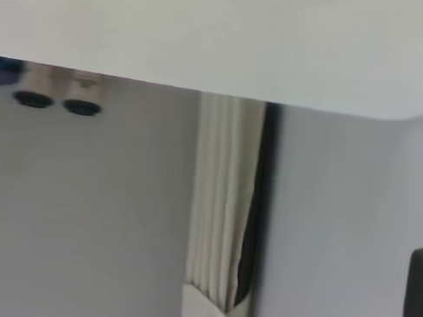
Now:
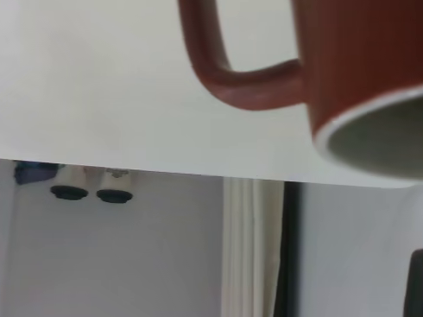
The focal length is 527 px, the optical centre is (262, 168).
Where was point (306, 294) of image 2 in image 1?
[278, 222]
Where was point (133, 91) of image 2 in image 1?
out of view
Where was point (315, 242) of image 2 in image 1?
[292, 172]
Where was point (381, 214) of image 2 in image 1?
[369, 148]
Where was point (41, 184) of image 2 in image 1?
[3, 88]
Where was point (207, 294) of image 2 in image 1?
[174, 215]
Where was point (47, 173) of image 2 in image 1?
[10, 76]
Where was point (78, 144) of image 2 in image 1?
[50, 38]
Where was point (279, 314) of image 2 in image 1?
[248, 241]
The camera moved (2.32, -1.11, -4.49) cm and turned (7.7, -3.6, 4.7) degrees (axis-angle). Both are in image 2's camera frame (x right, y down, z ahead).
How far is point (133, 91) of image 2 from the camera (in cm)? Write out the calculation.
Same point in image 1: out of view, so can't triangulate
Depth ≈ 37.3 cm
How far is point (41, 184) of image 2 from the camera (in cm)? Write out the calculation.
Same point in image 1: (3, 88)
Lens distortion: small
Without the rotation = (3, 88) rotated by (-7.7, 3.6, -4.7) degrees = (42, 180)
Shift in y = 180 - 184 = -4 px, too small to triangulate
Depth ≈ 146.6 cm
